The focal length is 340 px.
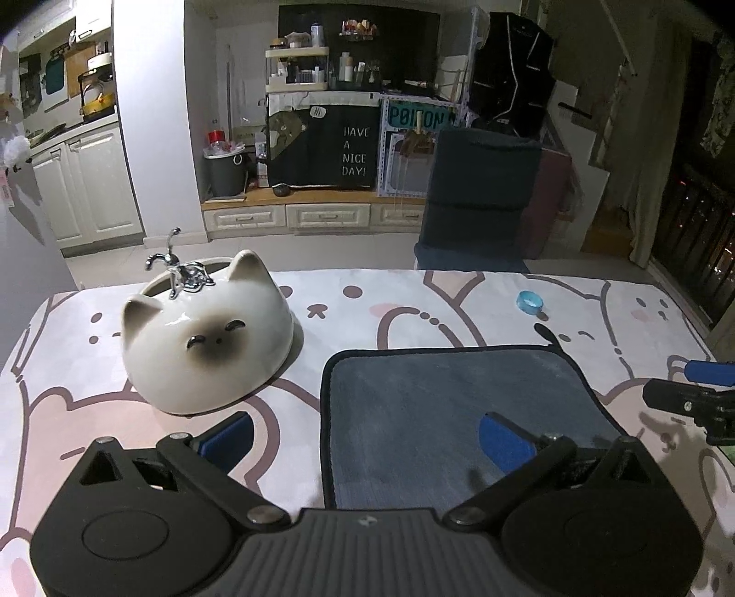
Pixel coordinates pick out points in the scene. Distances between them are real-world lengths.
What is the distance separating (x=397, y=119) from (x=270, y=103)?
68.7 centimetres

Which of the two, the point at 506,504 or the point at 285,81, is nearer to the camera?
the point at 506,504

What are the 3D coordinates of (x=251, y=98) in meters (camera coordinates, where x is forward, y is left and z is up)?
(1.713, 0.732, 1.507)

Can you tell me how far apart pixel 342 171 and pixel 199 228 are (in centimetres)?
92.9

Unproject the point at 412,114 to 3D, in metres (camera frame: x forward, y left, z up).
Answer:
(1.533, -0.241, 1.170)

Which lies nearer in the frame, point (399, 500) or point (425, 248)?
point (399, 500)

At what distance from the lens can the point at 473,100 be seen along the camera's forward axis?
1419mm

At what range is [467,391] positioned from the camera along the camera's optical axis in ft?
1.076

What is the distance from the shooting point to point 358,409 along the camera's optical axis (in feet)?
0.994

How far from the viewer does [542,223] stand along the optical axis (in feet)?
5.851

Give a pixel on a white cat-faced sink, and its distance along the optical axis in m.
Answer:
(206,340), 0.256 m

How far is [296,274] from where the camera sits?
45.3cm

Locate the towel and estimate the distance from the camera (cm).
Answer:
[450, 404], 31.5 cm

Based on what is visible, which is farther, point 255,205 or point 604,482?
point 255,205

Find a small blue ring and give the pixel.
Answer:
(528, 302)

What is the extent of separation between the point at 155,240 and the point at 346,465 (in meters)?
2.180

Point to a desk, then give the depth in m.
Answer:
(413,294), 0.440 m

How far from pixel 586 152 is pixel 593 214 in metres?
0.512

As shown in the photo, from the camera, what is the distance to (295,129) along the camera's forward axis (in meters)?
1.600

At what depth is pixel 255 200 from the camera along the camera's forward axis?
5.887ft

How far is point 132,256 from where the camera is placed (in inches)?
70.71
